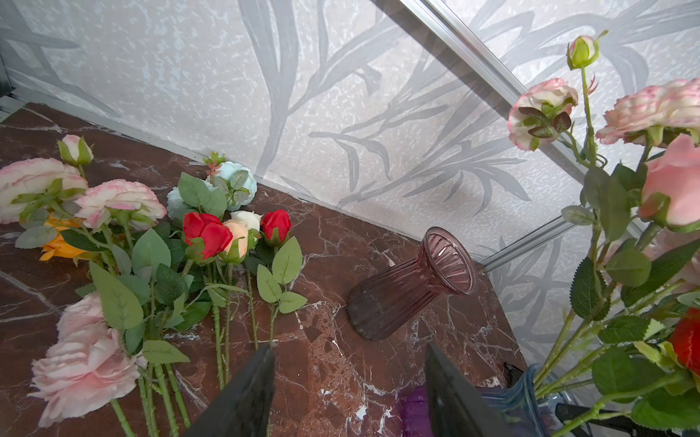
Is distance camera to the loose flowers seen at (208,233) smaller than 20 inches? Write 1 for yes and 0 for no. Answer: 1
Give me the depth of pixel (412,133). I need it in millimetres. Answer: About 501 millimetres
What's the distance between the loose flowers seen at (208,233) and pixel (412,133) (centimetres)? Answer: About 40.5 centimetres
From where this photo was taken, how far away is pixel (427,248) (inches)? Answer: About 12.7 inches
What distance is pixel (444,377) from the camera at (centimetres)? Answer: About 7.5 centimetres
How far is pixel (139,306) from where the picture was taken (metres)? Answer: About 0.222 metres
